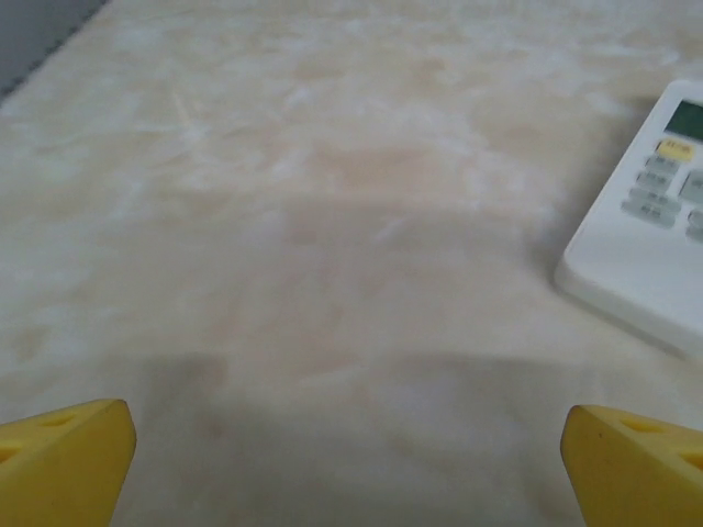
Prompt: In this image, which is closer: point column 435, row 367 or point column 587, row 57?
Response: point column 435, row 367

Prompt: quick q: point column 107, row 81 farther from cam than point column 393, row 267? Write 1 for yes and 0 for no.
Response: 1

Prompt: What's the range from the camera to point column 160, row 318 in metres?
Response: 0.154

Prompt: Point column 669, row 184 is how far from the camera in metres?
Response: 0.154

Prompt: Give me the direct distance from point column 107, row 81 to point column 84, row 370. In metres, please.
Response: 0.191

Prompt: dist point column 669, row 184 to point column 160, row 318 in metres?
Response: 0.189

